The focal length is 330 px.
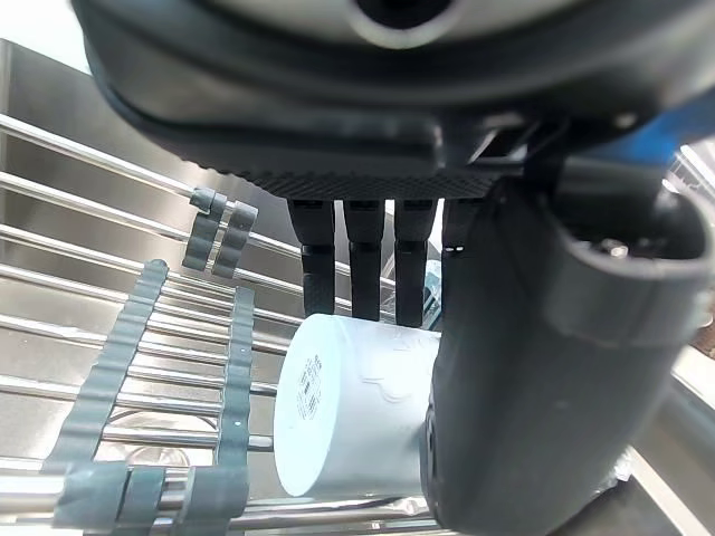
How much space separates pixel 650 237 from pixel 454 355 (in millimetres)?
34

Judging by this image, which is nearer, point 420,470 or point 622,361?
point 622,361

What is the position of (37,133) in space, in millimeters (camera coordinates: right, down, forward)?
(-255, -115, 248)

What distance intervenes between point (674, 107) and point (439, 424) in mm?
61

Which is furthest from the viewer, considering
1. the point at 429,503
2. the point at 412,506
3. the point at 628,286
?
the point at 412,506

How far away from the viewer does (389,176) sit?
0.06 meters

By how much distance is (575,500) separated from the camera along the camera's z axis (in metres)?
0.06

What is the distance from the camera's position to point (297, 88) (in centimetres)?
4.1

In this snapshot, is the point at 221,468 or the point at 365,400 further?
the point at 221,468

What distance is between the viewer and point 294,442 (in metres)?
0.10

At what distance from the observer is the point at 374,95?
0.04 meters

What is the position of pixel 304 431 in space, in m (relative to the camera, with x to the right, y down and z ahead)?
(-0.021, 0.044, 0.099)

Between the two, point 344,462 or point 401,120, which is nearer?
point 401,120

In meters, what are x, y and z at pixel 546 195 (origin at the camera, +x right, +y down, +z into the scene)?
(0.024, -0.013, 0.047)

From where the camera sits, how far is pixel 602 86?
0.04m

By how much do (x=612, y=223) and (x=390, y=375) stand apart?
0.06 meters

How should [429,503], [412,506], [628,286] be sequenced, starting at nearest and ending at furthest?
[628,286], [429,503], [412,506]

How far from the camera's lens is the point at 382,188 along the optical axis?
69mm

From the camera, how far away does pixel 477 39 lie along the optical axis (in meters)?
0.04

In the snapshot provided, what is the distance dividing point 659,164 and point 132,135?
1.111 feet

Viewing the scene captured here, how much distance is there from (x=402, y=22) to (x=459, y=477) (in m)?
0.07

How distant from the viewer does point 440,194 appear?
0.229ft
